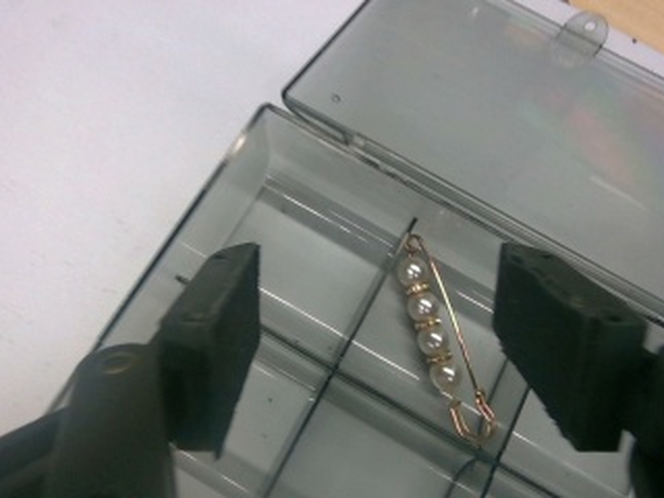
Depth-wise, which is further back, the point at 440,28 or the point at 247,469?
the point at 440,28
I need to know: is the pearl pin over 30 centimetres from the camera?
no
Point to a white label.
not in frame
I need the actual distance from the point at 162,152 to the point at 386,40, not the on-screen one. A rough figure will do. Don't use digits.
eleven centimetres
